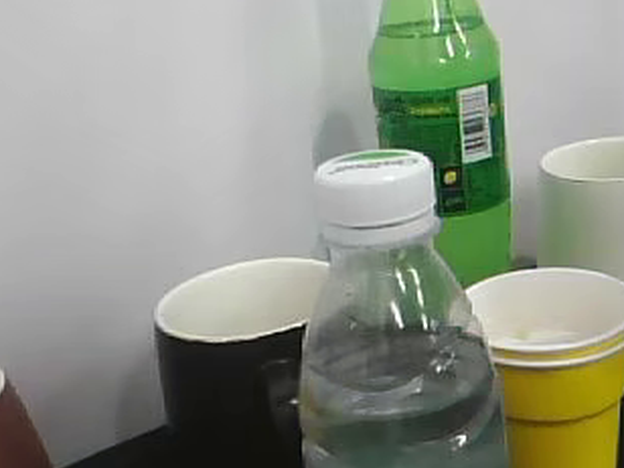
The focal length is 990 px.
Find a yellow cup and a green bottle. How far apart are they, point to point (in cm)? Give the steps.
Yellow cup: pixel (558, 325), depth ≈ 40.7 cm
Green bottle: pixel (432, 63), depth ≈ 43.4 cm
Difference in the image plane ≈ 12.5 cm
Depth difference = 43.4 - 40.7 = 2.7 cm
Straight-line distance = √(difference in the image plane² + depth difference²) = √(12.5² + 2.7²) = 12.8 cm
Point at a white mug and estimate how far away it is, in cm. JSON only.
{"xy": [616, 203], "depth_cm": 50.4}
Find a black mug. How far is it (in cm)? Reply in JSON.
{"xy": [266, 304], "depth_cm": 42.7}
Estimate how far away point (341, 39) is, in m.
0.50
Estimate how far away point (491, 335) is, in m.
0.40
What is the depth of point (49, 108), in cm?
41.7
